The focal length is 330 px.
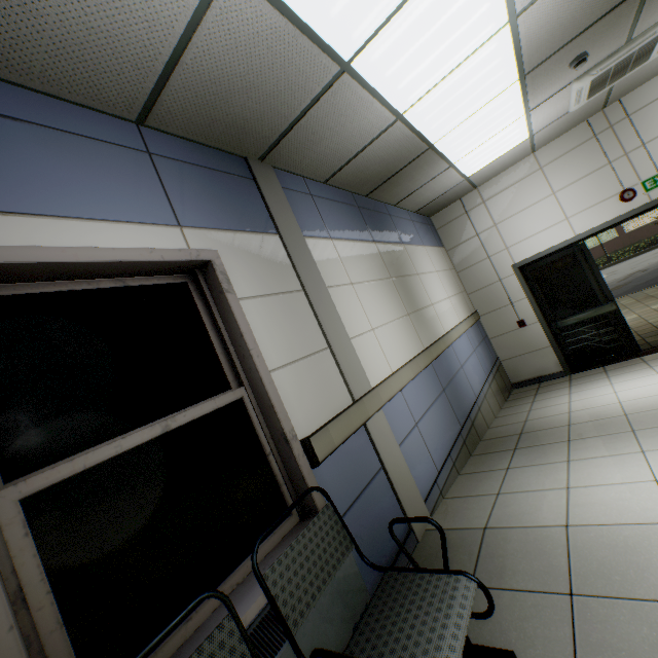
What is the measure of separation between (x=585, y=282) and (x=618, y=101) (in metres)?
2.80

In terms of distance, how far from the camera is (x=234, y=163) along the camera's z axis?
2.59 metres

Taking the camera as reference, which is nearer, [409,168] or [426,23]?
[426,23]

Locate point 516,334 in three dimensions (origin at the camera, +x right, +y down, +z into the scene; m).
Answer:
(3.66, 0.11, 6.42)

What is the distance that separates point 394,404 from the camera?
9.84 feet

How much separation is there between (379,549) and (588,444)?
222 centimetres

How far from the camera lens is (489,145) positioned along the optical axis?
15.1 ft

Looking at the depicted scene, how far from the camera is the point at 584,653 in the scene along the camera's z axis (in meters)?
1.36

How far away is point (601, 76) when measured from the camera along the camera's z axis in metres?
3.92

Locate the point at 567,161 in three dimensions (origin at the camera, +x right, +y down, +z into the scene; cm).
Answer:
(401, -281, 554)

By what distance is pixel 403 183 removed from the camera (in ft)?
15.0

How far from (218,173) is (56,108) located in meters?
0.94

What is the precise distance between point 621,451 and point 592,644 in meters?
1.82

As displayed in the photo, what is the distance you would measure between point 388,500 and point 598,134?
6.50 meters

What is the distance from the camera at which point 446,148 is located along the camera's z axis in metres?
4.11

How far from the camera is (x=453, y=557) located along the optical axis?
2.16 metres

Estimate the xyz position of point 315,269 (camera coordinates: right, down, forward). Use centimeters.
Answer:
(-12, -50, 281)

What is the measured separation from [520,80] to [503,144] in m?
1.51

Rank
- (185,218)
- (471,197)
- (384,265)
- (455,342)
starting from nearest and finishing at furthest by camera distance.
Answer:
(185,218), (384,265), (455,342), (471,197)

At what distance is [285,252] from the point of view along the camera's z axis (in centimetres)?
264

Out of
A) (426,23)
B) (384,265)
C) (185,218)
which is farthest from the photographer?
(384,265)

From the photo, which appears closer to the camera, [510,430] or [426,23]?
[426,23]

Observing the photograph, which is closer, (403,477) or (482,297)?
(403,477)
